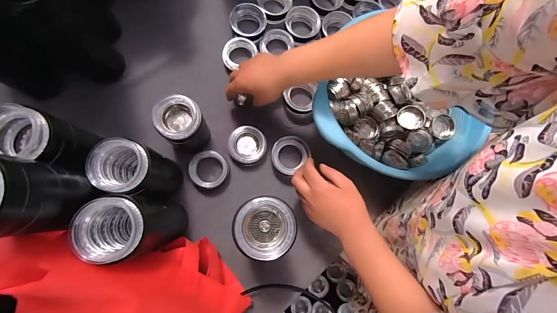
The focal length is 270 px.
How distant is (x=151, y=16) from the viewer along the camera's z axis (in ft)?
1.772

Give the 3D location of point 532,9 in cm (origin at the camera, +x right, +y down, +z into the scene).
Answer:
(18.9, -10.9, 20.1)

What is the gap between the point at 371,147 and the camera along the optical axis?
47.8 cm

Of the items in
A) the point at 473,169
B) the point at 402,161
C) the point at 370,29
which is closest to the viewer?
the point at 473,169

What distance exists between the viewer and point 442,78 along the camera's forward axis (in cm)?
28.2

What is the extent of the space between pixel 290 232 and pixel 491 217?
0.177 meters

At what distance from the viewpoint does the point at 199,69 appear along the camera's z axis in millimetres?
569

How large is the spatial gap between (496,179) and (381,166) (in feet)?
0.590

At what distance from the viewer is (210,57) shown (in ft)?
1.876

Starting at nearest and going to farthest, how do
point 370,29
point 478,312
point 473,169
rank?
1. point 478,312
2. point 473,169
3. point 370,29

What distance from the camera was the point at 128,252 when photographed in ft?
0.886

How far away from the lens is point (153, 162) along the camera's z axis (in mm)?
370

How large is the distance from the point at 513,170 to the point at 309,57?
9.71 inches

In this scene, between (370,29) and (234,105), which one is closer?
(370,29)

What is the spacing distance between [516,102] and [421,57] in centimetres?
11.1

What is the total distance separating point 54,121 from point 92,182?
0.089 meters

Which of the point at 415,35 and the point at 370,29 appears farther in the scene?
the point at 370,29

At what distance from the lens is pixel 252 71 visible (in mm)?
405

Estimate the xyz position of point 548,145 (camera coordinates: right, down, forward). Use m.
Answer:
(0.196, -0.008, 0.196)

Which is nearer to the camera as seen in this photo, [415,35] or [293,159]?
[415,35]

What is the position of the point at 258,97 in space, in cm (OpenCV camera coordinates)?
(-3.1, -9.1, 42.0)

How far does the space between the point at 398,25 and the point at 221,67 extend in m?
0.398

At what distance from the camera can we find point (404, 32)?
0.282 metres
